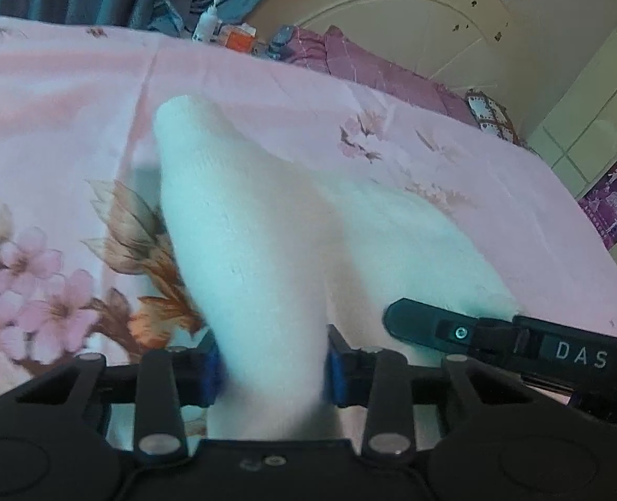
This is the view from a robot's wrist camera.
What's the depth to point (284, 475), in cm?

About 5.5 cm from the camera.

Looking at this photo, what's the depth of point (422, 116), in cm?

Roughly 55.1 cm from the viewpoint.

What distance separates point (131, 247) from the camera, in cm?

The camera is 20.3 cm from point (131, 247).

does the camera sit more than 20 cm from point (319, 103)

yep

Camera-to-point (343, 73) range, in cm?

Depth: 135.1 cm.

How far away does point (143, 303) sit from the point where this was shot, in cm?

It's 18.8 cm away.

